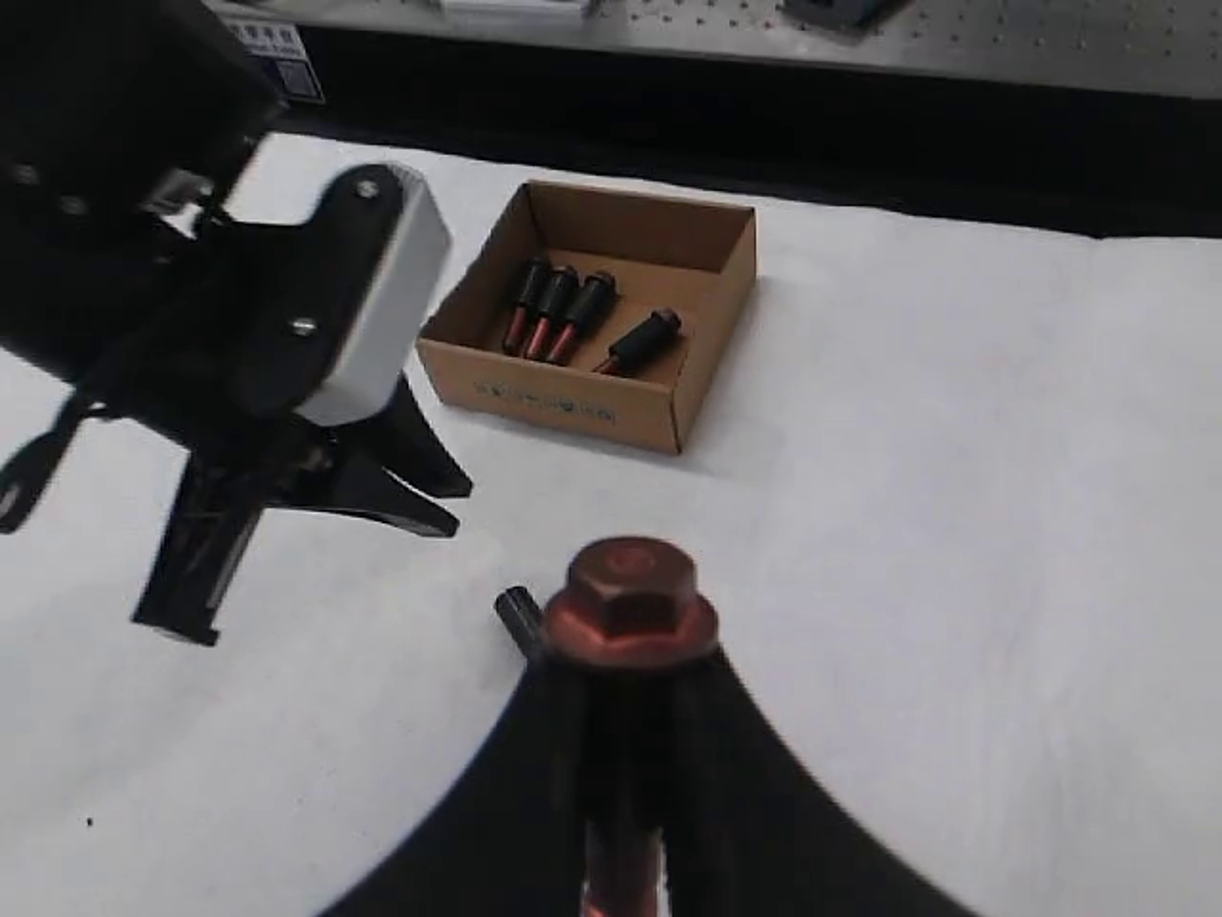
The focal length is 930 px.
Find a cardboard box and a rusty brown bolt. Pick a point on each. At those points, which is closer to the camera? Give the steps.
Cardboard box: pixel (680, 256), depth ≈ 56.6 cm
Rusty brown bolt: pixel (631, 610), depth ≈ 9.6 cm
Comparison: 9.6 < 56.6
Closer to the camera: rusty brown bolt
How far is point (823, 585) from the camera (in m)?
0.429
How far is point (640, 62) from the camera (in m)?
0.645
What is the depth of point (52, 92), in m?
0.195
